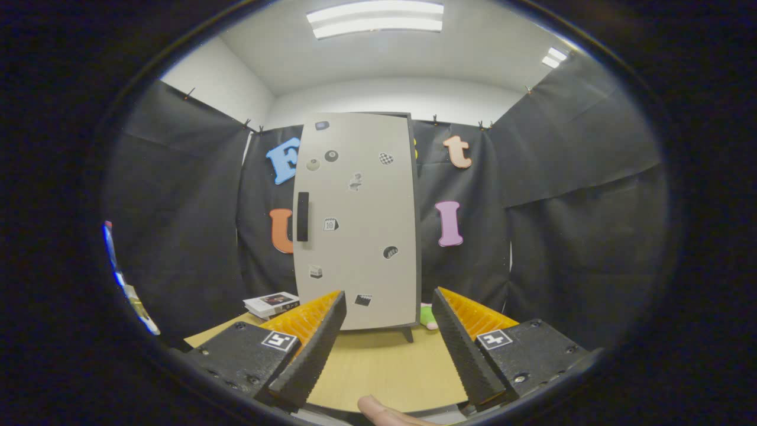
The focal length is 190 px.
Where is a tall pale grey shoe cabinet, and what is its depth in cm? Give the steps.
Position in the image: (355, 219)
Edge pixels: (291, 228), (416, 225)
Size in pixels = √((416 - 291)² + (228 - 225)²) = 125 px
Physical size ≈ 37.1 cm
Distance from the camera = focal length · physical size / size in pixels = 190 · 37.1 / 125 = 56.4 cm
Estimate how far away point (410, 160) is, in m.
0.595
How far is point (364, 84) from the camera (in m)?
1.672
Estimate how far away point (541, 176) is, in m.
0.800
